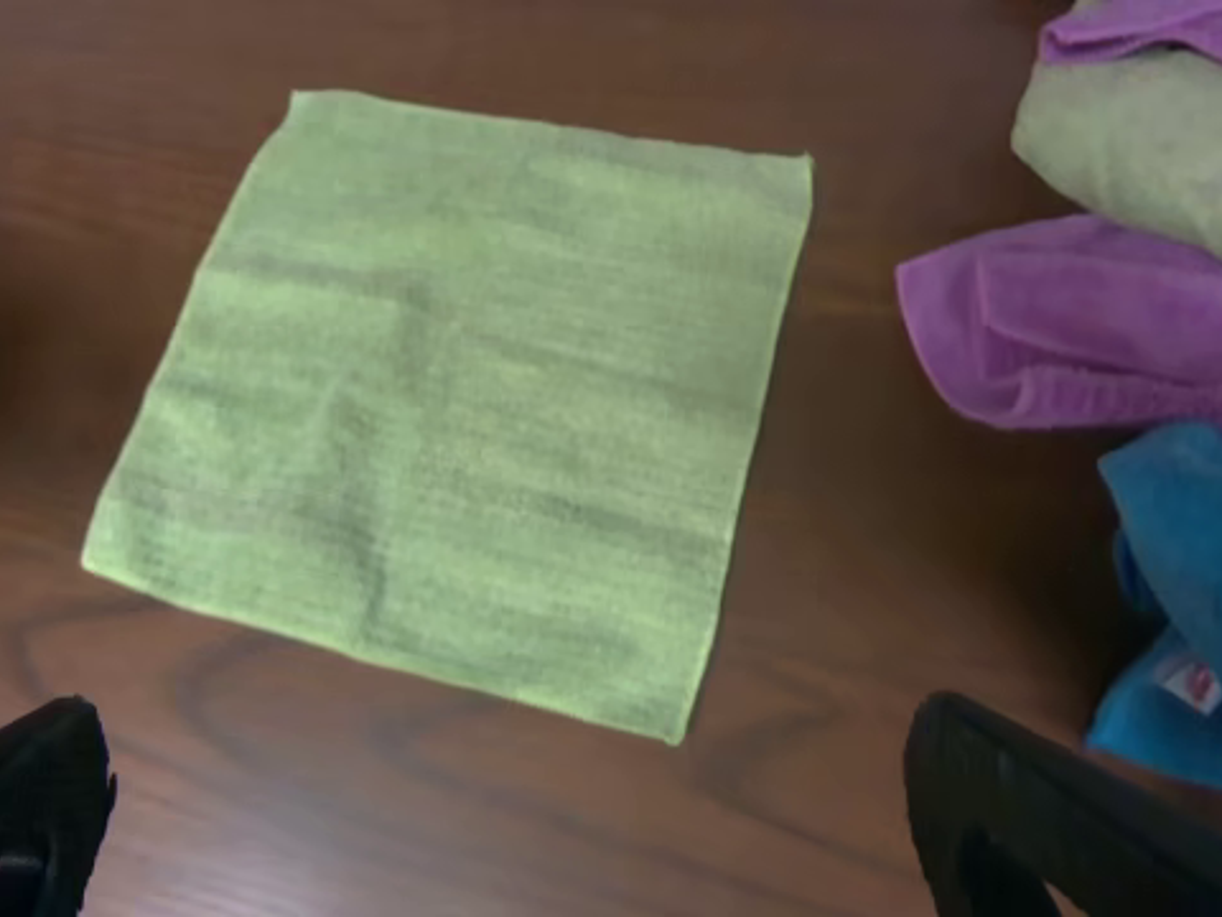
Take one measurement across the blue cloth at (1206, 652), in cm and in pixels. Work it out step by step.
Real size: about 12.8 cm
Edge pixels: (1200, 780), (1217, 432)
Size in pixels = sqrt((1217 - 1200)^2 + (780 - 432)^2) = 348 px
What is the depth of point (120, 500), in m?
0.41
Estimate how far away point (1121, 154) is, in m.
0.36
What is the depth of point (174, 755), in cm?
36.4
